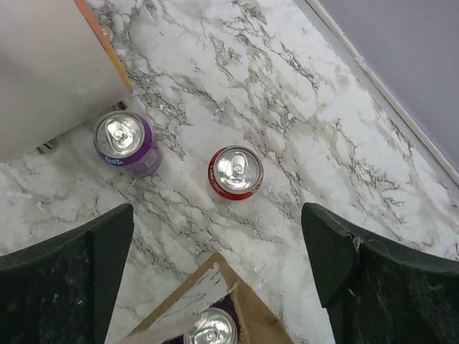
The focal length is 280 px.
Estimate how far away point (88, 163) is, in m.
0.409
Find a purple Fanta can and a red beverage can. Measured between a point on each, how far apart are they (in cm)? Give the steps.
Purple Fanta can: pixel (125, 140), depth ~ 30.8 cm
Red beverage can: pixel (234, 171), depth ~ 31.4 cm
Gap in the image plane ~ 12.5 cm
Depth gap = 31.4 - 30.8 = 0.6 cm
Total distance = sqrt(gap in the image plane**2 + depth gap**2) = sqrt(12.5**2 + 0.6**2) = 12.5 cm
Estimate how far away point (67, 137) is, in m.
0.412
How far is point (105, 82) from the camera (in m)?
0.289
